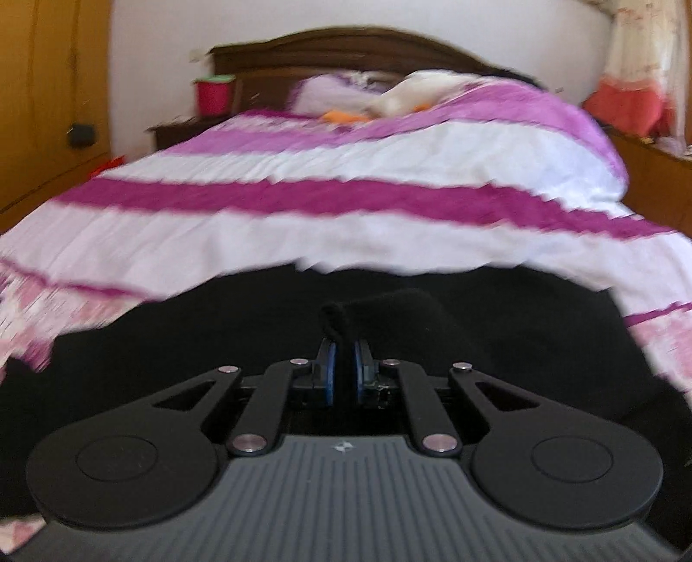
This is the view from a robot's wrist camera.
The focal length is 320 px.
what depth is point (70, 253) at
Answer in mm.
Approx. 318 millimeters.
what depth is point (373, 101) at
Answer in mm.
Approx. 1445 millimeters.
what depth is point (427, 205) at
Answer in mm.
Approx. 490 millimeters.
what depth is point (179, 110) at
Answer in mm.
Approx. 1862 millimeters.
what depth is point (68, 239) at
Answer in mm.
Approx. 348 millimeters.
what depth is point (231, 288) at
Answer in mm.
Approx. 269 millimeters.
